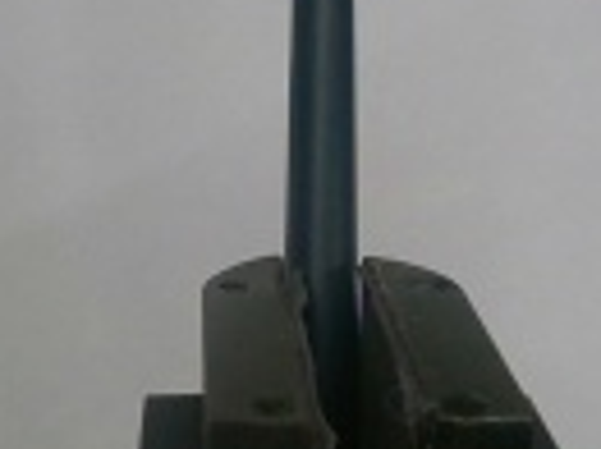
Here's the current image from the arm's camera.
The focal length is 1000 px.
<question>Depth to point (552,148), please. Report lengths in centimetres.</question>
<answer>approx. 19.1 cm</answer>
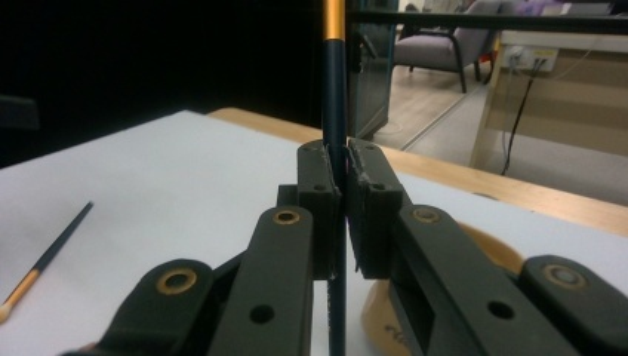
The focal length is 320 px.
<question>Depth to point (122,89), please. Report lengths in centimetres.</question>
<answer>approx. 118.5 cm</answer>
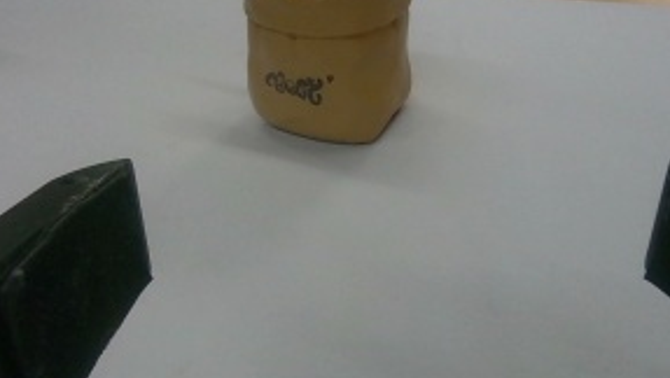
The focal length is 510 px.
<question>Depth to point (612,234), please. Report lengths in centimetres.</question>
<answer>approx. 19.0 cm</answer>
